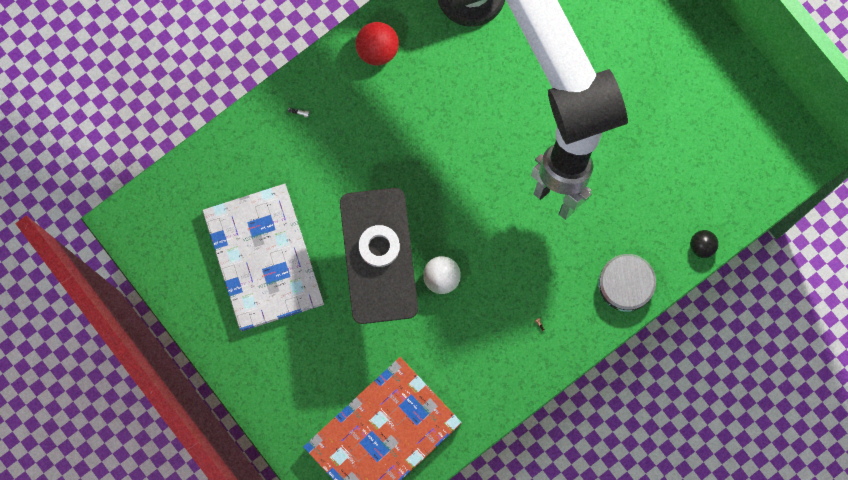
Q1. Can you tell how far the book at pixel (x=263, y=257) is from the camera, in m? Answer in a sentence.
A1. The book at pixel (x=263, y=257) lies at roughly 3.15 m from the camera.

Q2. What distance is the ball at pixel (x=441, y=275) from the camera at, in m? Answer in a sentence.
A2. The z-distance from the camera to the ball at pixel (x=441, y=275) is 3.11 m.

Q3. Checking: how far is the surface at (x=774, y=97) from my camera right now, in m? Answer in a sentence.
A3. The estimated depth of the surface at (x=774, y=97) from the camera is 3.21 m.

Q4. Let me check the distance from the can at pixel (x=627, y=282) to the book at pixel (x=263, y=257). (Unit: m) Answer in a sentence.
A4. Measured point to point, the can at pixel (x=627, y=282) and the book at pixel (x=263, y=257) are 0.55 m apart.

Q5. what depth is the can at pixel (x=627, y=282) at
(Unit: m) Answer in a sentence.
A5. Measured from the camera, the can at pixel (x=627, y=282) is 3.13 m away.

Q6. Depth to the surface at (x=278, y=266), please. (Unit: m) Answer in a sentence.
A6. From where the picture was taken, the surface at (x=278, y=266) is about 3.15 m away.

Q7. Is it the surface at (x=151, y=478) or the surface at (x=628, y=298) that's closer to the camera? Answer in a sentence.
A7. Checking the surface at (x=151, y=478) against the surface at (x=628, y=298), the one with less depth is the surface at (x=628, y=298).

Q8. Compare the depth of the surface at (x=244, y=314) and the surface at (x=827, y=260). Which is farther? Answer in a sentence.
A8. For the surface at (x=244, y=314) versus the surface at (x=827, y=260), the deeper object is the surface at (x=827, y=260).

